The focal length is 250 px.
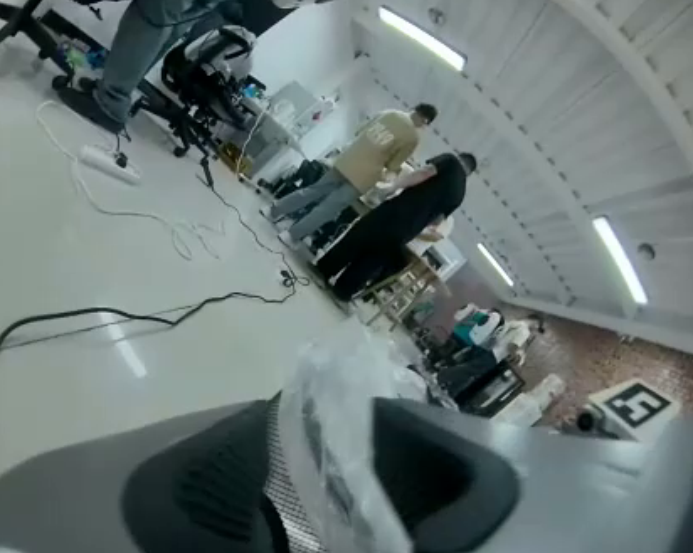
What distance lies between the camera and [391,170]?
6.569ft

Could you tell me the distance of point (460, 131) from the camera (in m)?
3.581

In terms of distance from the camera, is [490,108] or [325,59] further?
[325,59]

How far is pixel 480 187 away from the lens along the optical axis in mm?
4236

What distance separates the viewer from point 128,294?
0.374m

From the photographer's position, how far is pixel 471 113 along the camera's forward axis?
10.075 ft

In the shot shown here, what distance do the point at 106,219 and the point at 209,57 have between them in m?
1.274

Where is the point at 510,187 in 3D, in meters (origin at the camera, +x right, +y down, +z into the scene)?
(2.594, -1.407, 3.573)

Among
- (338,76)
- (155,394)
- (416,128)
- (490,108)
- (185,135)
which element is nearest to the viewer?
(155,394)

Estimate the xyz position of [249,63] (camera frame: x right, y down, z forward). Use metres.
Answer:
(-0.567, -1.318, 1.229)

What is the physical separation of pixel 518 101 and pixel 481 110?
0.625 metres

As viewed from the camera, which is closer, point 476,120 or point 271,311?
point 271,311

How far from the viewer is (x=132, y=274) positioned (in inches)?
16.23

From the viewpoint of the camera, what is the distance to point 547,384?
269.0cm

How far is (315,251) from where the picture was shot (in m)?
3.184

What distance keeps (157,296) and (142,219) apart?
292 mm

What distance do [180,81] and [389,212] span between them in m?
1.669
